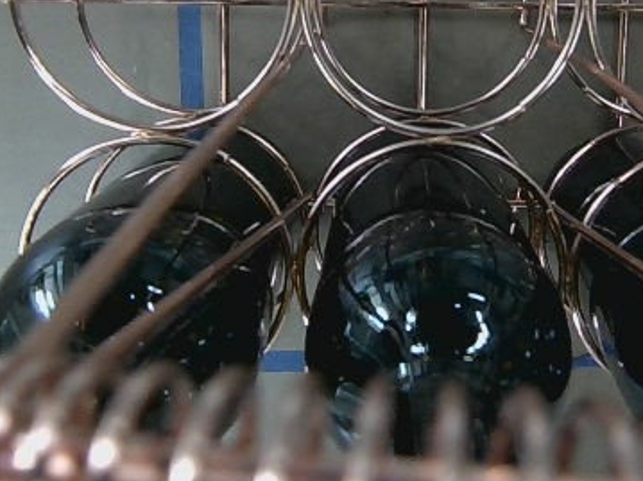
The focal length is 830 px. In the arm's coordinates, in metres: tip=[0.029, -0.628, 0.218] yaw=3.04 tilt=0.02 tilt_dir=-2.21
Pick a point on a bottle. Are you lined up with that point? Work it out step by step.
Bottle: at (436, 294)
Going straight down, the gripper lands at: (447, 382)
Error right in the picture ≈ -0.002 m
Error up in the picture ≈ 0.019 m
Picture right, in the arm's axes = (cos(yaw), sin(yaw)) = (cos(3.04), sin(3.04)) = (-0.995, 0.101)
Picture up, in the arm's axes = (-sin(yaw), cos(yaw)) = (-0.101, -0.995)
Move = error right * picture right + error up * picture up = -0.002 * (-0.995, 0.101) + 0.019 * (-0.101, -0.995) = (0.000, -0.019) m
Target = tip + move = (0.029, -0.628) + (0.000, -0.019) = (0.029, -0.647) m
Length of the move = sqrt(0.000^2 + (-0.019)^2) = 0.019 m
Lined up (within 0.02 m)? 0.019 < 0.02, so yes
